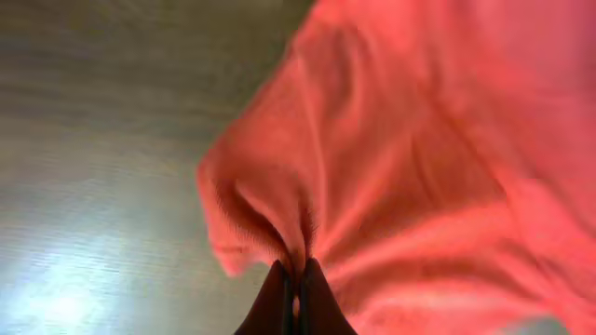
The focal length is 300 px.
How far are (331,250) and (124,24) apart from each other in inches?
5.68

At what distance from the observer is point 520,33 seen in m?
0.136

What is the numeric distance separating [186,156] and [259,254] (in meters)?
0.061

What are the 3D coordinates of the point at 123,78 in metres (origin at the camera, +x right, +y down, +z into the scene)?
(-0.083, -0.043, 0.142)

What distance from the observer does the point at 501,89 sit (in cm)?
14.4

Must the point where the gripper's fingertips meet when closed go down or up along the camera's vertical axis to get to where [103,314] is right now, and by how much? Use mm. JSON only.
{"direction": "down", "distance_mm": 48}

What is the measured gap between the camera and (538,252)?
0.164 meters

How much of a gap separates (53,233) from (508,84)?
241 mm

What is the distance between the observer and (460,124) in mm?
147

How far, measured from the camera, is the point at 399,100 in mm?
141

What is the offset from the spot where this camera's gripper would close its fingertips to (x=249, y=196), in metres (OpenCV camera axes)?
(-0.023, -0.020, 0.047)

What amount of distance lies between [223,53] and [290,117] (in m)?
0.044

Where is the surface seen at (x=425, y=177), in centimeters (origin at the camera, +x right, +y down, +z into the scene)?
(6.2, 0.4, 15.0)

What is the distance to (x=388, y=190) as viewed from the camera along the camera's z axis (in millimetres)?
149

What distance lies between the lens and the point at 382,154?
0.145 m

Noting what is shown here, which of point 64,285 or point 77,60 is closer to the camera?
point 77,60

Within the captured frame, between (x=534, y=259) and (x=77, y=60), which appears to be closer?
(x=77, y=60)

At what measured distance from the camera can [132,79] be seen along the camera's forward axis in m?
0.142

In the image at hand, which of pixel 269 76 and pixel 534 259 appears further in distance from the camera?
pixel 534 259

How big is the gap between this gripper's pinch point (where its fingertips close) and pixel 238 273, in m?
0.080

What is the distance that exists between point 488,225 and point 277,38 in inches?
5.61

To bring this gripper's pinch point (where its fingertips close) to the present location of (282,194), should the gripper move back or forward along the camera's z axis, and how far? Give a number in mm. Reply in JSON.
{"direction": "forward", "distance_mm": 49}

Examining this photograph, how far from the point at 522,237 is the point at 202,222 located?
172 millimetres

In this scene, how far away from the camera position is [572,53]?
140 mm

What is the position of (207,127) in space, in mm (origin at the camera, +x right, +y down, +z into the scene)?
(-45, -20, 148)
